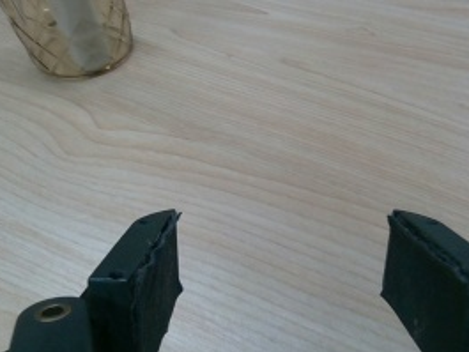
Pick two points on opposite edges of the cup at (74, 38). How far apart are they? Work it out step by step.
True size ≈ 6.8 cm
Opposite edges: (20, 38), (131, 38)
Size in pixels = 131 − 20 = 111 px
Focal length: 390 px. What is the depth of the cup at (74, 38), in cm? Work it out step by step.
Depth = focal length × true size / size in pixels = 390 × 6.8 / 111 = 23.9 cm
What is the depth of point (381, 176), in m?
0.200
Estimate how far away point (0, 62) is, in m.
0.271
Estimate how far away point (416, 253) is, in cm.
8.8
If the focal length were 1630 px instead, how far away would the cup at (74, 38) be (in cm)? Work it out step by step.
Depth = focal length × true size / size in pixels = 1630 × 6.8 / 111 = 99.9 cm
